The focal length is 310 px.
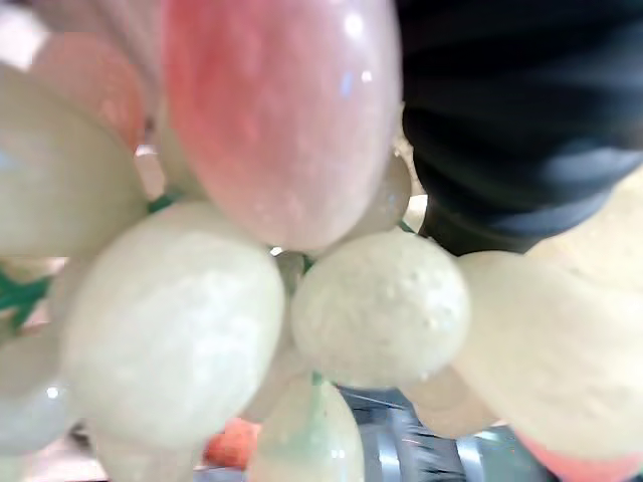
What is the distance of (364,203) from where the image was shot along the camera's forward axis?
0.064 meters

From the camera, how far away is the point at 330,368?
0.217 ft

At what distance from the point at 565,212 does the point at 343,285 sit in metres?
0.045

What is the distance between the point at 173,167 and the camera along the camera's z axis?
0.065 meters

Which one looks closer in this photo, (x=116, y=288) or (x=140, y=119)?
(x=116, y=288)

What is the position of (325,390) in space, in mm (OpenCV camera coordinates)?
(-1, 34, 83)

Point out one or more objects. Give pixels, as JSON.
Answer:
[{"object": "grapes", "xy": [180, 320]}]

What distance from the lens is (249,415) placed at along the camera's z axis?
7.9 centimetres

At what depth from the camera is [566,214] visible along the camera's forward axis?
0.201ft

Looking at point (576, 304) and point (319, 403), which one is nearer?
point (576, 304)

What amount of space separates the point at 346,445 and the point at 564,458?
0.157 feet

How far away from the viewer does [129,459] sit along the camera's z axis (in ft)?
0.219

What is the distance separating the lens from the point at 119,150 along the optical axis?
6.6 centimetres

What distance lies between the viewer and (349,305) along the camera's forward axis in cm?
6.2

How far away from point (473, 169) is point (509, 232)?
0.016 metres

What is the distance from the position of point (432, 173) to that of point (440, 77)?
0.020m

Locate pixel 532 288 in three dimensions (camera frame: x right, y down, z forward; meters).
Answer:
(0.040, 0.006, 0.062)
